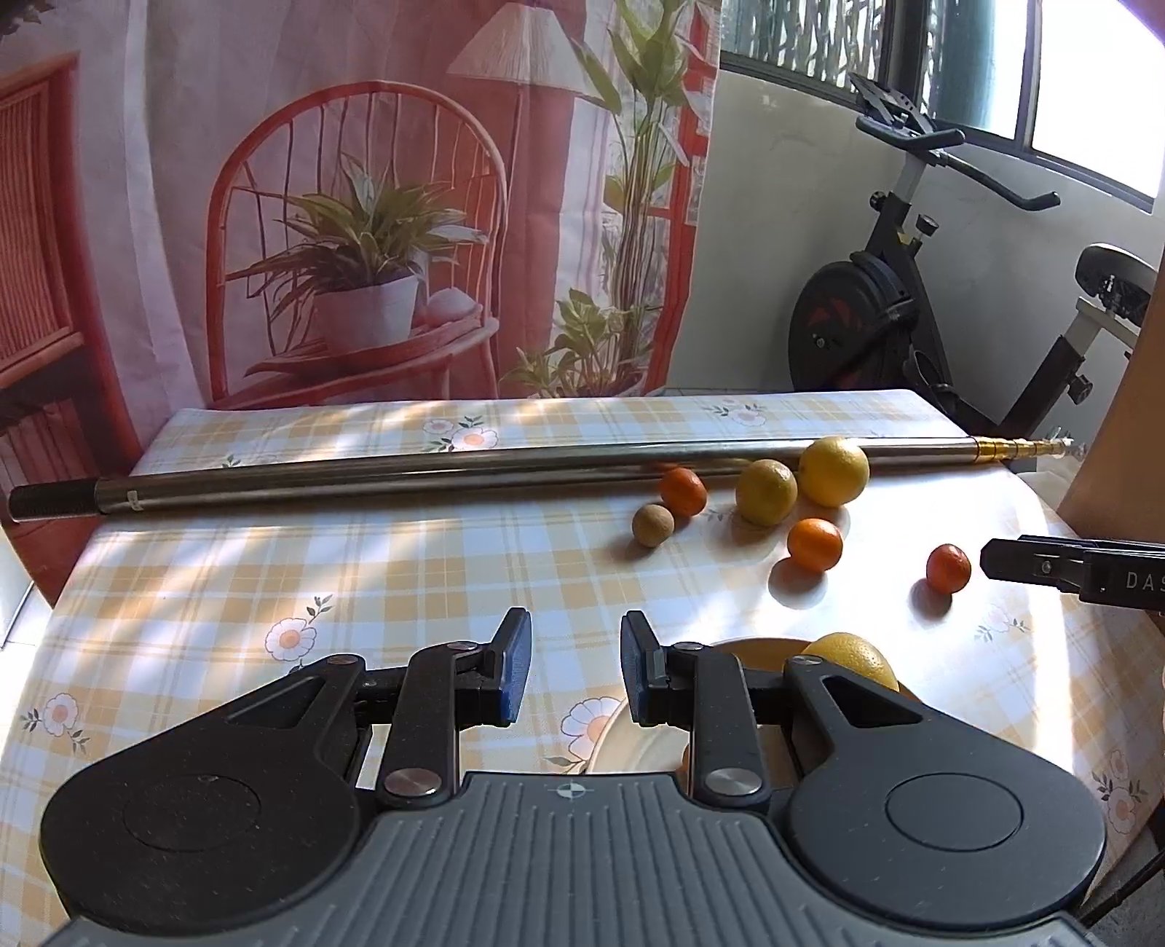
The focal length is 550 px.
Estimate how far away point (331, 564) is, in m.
0.321
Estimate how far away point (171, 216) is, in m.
0.378
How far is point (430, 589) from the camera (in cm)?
31.4
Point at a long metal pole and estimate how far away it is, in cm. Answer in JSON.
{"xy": [568, 465], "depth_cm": 39.3}
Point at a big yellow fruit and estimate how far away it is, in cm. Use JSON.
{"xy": [766, 488], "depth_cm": 37.0}
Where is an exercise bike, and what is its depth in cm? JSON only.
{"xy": [863, 327], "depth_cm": 115.5}
